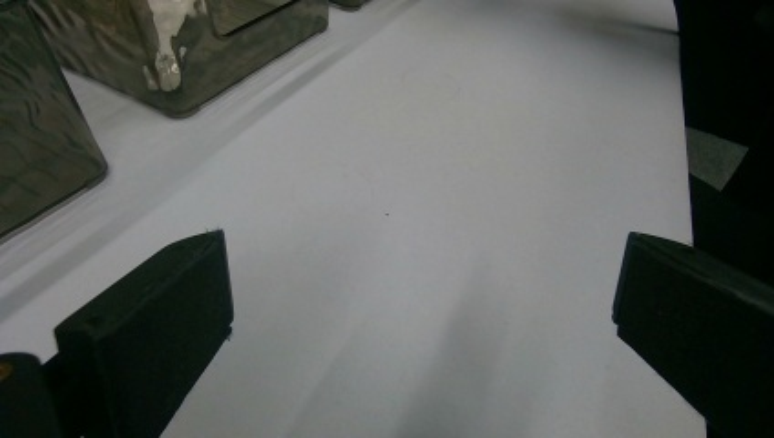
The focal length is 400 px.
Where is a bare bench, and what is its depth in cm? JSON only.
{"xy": [439, 183], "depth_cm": 20.6}
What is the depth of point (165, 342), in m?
0.065
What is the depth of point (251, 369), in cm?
13.5
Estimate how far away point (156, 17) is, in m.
0.174
